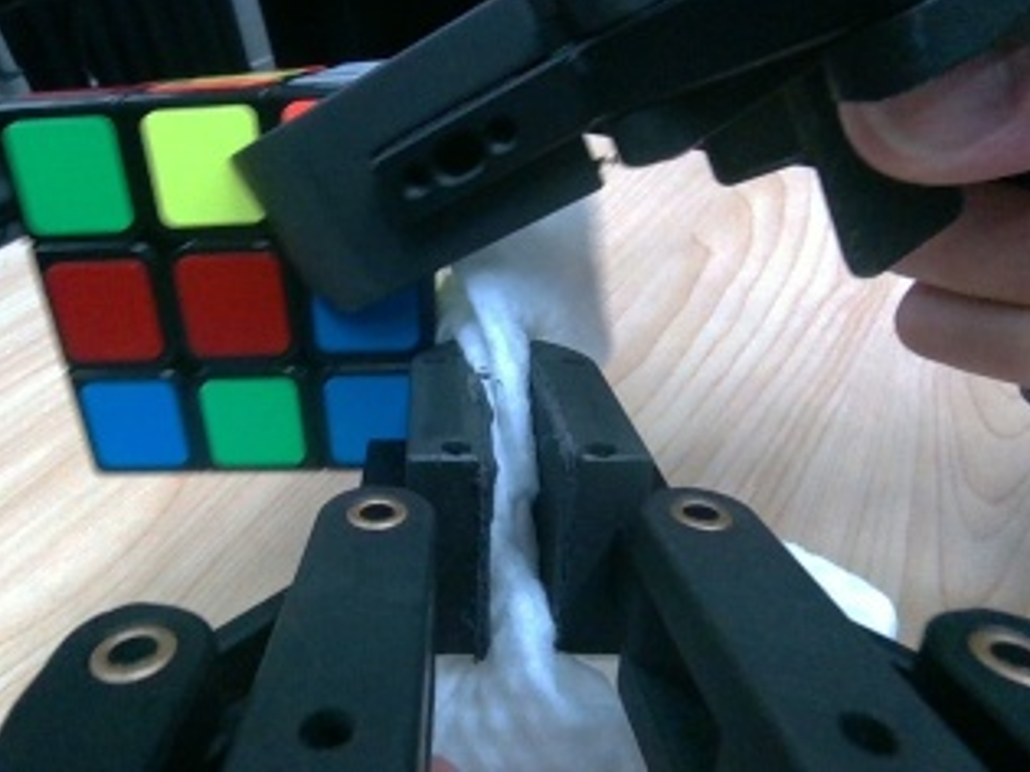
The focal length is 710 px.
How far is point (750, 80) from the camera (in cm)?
6.1
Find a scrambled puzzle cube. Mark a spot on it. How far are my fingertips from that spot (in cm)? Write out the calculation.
Where the fingertips would meet: at (496, 421), depth ≈ 11.2 cm
Scrambled puzzle cube: at (230, 377), depth ≈ 8.6 cm
Ahead = object depth − fingertip depth = 8.6 − 11.2 = -2.6 cm
Right of the fingertips ≈ -3.5 cm
Down from the fingertips ≈ -0.7 cm
Straight-line distance = √(ahead² + right² + down²) = √((-2.6)² + (-3.5)² + (-0.7)²) = 4.4 cm
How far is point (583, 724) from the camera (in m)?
0.095
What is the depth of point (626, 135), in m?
0.062
